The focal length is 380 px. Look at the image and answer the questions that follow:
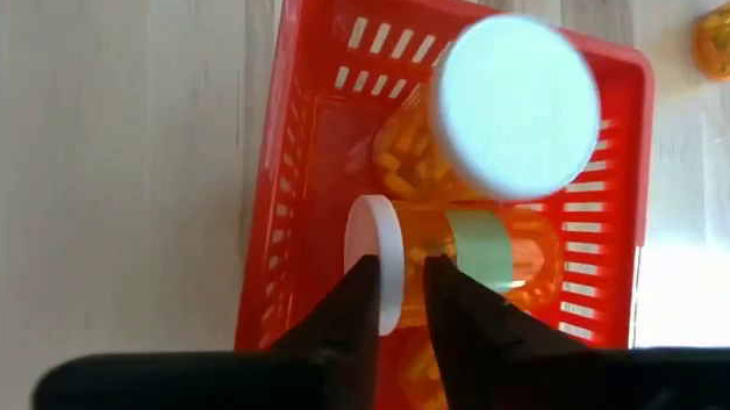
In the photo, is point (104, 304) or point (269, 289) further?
point (104, 304)

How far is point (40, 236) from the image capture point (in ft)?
0.40

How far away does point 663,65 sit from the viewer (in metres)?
0.19

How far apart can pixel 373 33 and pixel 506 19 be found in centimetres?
4.2

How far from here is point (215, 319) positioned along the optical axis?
0.14 m

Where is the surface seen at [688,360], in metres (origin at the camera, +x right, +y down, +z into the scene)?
(0.030, 0.015, 0.035)

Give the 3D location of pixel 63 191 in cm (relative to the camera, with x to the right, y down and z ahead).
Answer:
(-10.0, -0.5, 12.5)

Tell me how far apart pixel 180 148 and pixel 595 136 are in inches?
5.07

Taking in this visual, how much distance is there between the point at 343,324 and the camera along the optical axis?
66 mm

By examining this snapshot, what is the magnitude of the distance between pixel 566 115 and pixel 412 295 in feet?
0.20

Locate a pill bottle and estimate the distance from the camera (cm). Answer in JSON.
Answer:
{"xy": [480, 251], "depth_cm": 10.4}

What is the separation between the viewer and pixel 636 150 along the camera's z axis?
109 millimetres

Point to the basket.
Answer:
[296,134]

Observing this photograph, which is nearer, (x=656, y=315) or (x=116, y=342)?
(x=116, y=342)

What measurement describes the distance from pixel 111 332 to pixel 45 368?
2.1 cm

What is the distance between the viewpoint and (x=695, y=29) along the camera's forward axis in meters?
0.19

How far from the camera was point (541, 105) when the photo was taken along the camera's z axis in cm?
8.7

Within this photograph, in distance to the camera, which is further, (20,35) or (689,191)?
(689,191)

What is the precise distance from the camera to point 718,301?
0.625 ft
